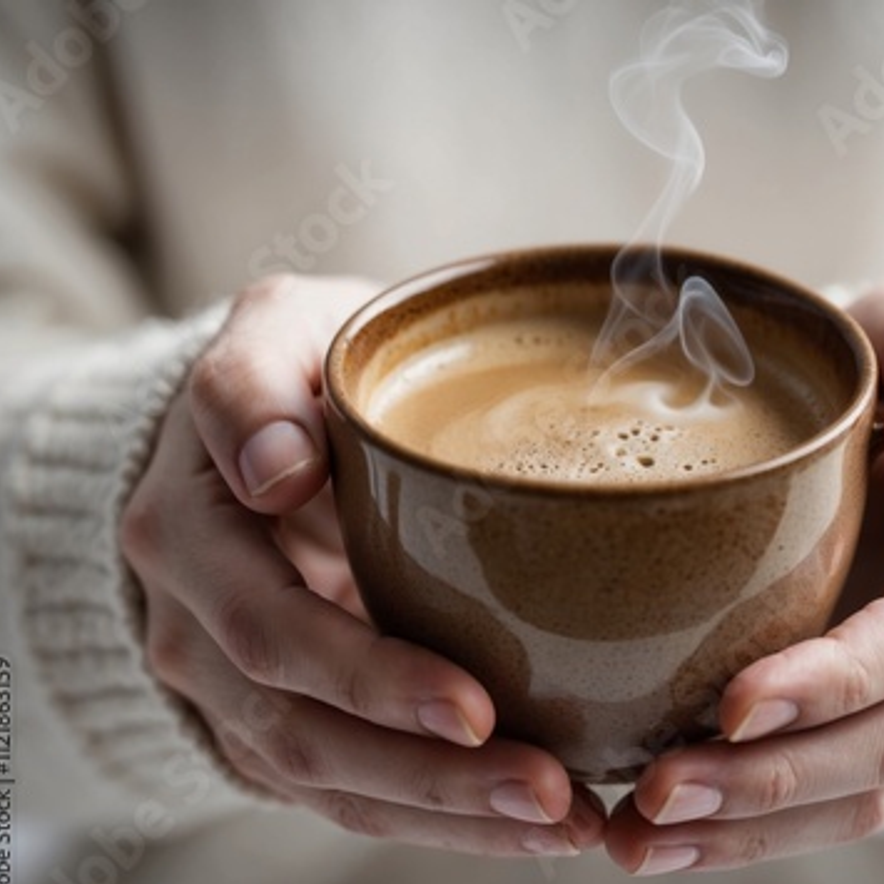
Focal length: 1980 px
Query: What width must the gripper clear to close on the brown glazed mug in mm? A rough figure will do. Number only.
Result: 90
